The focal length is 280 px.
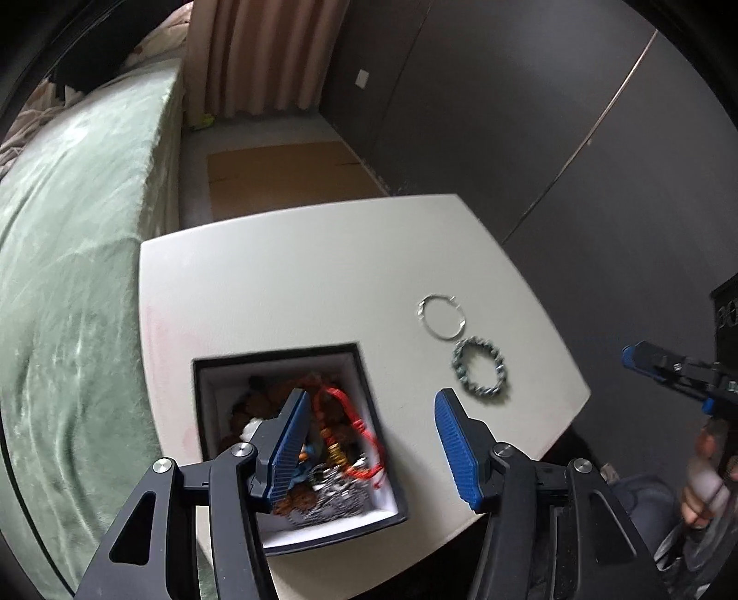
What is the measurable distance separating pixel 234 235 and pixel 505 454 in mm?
289

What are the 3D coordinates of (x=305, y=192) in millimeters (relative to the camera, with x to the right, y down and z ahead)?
(-252, -490, 990)

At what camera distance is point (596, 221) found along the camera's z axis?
467 mm

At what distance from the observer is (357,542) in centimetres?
15.9

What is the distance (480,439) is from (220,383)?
158mm

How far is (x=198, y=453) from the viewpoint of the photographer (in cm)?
15.9

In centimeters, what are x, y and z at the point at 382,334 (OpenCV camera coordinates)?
(1.0, 1.3, 25.4)

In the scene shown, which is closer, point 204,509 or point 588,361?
point 204,509

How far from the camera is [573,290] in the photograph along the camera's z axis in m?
0.57

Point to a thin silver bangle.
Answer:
(424, 318)

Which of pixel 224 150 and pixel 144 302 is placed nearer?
pixel 144 302

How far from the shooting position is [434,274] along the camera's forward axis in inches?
12.17

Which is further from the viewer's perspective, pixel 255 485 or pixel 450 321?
pixel 450 321

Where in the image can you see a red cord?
(350, 415)

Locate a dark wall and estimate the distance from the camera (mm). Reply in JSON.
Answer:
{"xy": [553, 138], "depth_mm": 476}

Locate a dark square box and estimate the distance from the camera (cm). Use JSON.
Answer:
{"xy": [276, 357], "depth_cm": 16.2}

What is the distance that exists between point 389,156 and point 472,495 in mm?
1209

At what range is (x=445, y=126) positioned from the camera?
74.3cm

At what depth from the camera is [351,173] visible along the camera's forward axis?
1.13 meters

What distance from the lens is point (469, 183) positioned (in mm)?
756

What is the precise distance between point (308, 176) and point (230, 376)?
1.09 meters

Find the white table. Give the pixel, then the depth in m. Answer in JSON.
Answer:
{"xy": [300, 276], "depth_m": 0.259}

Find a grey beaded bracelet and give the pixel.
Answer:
[461,376]
